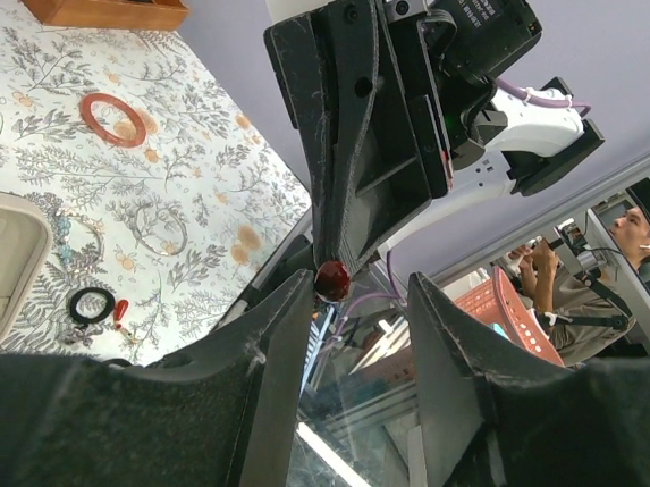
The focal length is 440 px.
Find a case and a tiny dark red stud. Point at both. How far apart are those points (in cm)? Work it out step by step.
Case: pixel (26, 236), depth: about 26.6 cm
Tiny dark red stud: pixel (334, 279), depth: about 14.8 cm
Gap in the image plane: about 19.6 cm
Depth gap = 26.6 - 14.8 = 11.8 cm
Distance = sqrt(gap in the image plane^2 + depth gap^2) = sqrt(19.6^2 + 11.8^2) = 22.9 cm
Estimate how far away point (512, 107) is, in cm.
39.6
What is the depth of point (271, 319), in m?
0.098
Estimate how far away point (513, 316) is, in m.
0.864
